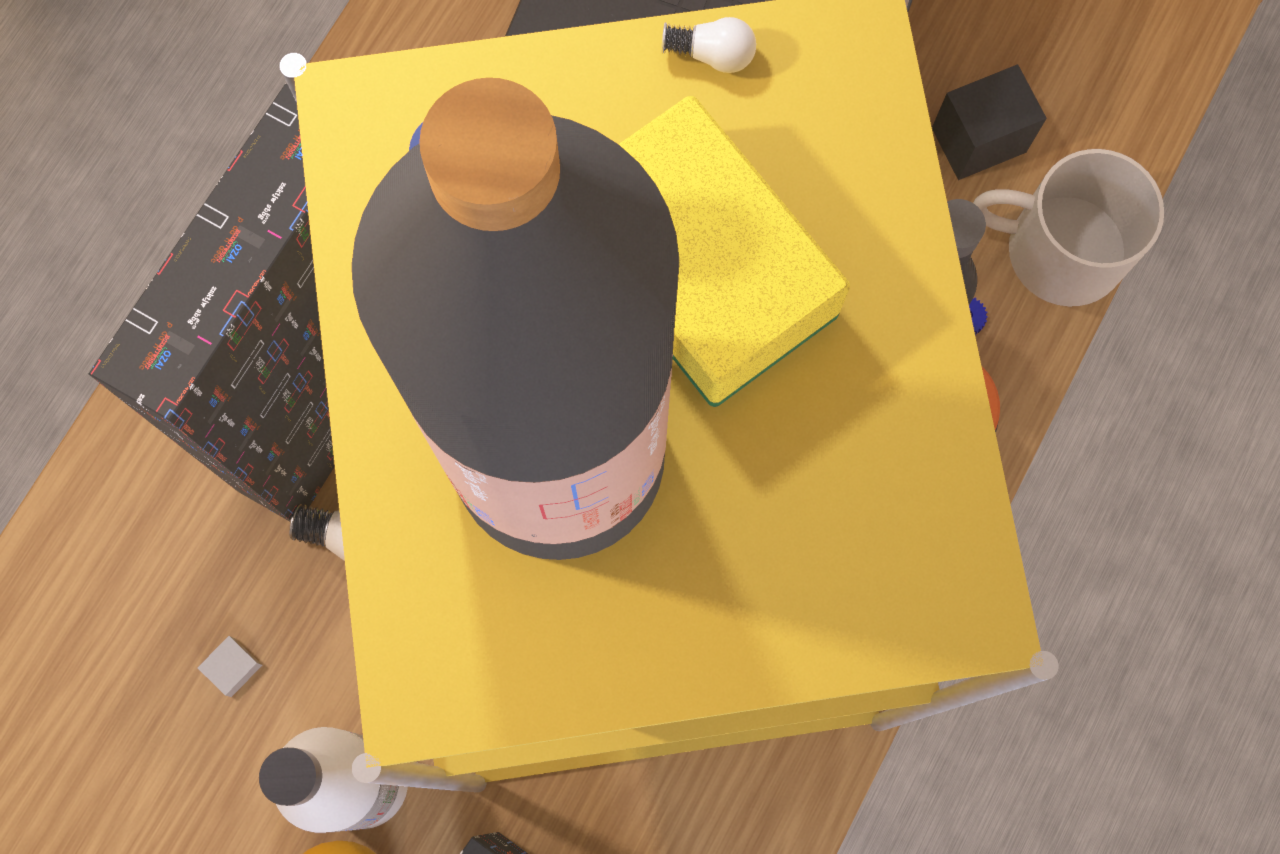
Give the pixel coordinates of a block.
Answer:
(988, 122)

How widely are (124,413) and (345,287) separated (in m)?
0.502

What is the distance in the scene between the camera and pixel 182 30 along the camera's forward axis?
78.01 inches

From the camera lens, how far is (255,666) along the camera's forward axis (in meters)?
1.041

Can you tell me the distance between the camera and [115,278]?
1902 mm

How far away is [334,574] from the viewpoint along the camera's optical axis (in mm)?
1068

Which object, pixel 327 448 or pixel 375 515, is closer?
pixel 375 515

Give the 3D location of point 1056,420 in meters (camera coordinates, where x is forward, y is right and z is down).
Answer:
(1.860, 0.501, -0.008)

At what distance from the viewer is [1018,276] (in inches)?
44.04

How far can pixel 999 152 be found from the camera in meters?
1.115

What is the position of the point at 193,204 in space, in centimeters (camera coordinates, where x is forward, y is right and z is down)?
(192.5, -55.6, -27.7)

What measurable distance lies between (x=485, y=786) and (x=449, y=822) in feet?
0.109

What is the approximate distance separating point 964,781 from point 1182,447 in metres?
0.481

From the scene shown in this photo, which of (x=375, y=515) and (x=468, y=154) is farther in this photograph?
(x=375, y=515)

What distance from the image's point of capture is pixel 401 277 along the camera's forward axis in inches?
15.14

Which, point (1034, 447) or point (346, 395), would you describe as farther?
point (1034, 447)

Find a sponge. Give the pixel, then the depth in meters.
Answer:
[733,256], 0.620 meters

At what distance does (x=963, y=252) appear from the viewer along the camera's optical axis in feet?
2.914

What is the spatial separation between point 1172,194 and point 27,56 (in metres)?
1.459
